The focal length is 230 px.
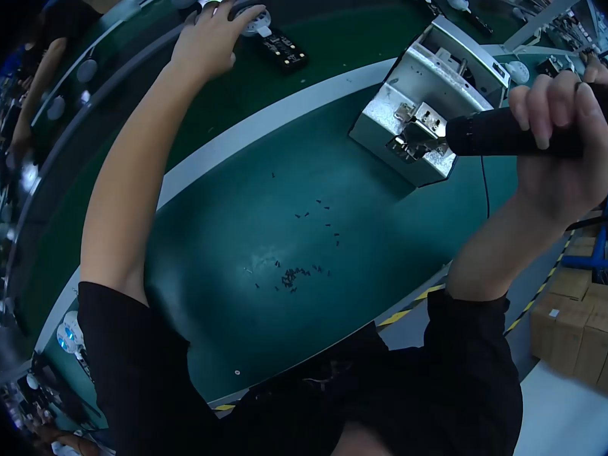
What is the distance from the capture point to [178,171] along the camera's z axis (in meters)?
0.291

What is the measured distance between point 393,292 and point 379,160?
18.6 cm

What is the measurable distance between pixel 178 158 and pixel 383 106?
0.281 meters

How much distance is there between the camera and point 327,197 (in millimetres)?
303

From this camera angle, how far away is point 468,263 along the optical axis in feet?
0.721

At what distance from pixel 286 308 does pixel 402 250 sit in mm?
177

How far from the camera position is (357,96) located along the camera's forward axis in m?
0.303

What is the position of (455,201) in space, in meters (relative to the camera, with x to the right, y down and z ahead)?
(0.227, -0.041, 0.296)

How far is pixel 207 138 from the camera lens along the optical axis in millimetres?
306

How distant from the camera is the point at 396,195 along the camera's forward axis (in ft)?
0.989

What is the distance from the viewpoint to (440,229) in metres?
0.301

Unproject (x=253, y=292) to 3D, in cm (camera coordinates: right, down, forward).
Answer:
(-6.8, 8.5, 30.0)

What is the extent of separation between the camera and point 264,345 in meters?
0.299

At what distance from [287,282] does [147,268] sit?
0.698ft

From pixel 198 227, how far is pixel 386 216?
25.7cm

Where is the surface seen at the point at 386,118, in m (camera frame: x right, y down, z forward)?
(0.087, -0.120, 0.223)

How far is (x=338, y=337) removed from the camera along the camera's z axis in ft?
0.983
